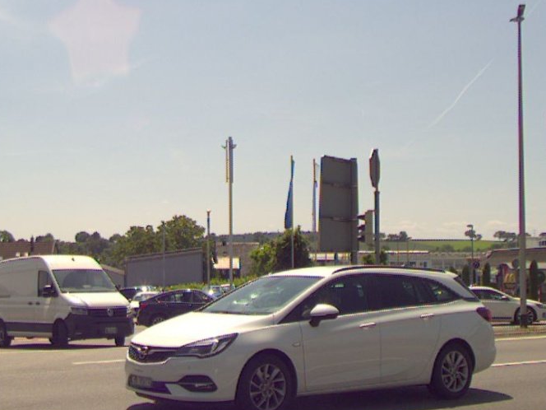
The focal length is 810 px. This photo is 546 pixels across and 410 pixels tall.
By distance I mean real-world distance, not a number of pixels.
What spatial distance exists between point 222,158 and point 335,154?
113 feet

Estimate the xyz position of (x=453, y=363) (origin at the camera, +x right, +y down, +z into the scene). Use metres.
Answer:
(2.01, 1.74, 9.59)

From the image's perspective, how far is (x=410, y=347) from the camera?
9.17 metres

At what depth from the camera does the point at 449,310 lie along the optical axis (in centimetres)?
966

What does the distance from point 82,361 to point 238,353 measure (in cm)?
508

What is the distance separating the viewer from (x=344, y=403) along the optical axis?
8.51m

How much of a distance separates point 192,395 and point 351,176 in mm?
18220

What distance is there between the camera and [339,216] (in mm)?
25856

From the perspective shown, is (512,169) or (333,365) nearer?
(333,365)

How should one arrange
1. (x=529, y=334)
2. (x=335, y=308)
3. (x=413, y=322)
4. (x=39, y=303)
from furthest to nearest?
(x=39, y=303) → (x=529, y=334) → (x=413, y=322) → (x=335, y=308)

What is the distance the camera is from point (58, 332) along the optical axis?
20472 mm

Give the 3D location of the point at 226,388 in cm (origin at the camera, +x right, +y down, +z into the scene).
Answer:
(-48, 175, 802)

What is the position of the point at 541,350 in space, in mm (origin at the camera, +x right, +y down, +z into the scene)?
(4517, 2422, 14706)

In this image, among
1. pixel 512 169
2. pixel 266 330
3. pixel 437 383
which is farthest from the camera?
pixel 512 169

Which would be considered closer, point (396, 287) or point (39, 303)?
point (396, 287)

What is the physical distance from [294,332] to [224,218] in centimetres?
5138

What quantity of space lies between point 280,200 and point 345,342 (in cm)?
3621

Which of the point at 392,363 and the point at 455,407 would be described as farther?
the point at 392,363

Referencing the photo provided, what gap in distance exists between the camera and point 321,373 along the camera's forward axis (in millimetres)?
8375

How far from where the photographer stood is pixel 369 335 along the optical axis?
8805 millimetres

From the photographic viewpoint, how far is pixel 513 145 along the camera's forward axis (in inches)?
973

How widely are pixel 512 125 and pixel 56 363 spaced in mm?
16907

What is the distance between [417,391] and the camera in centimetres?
942
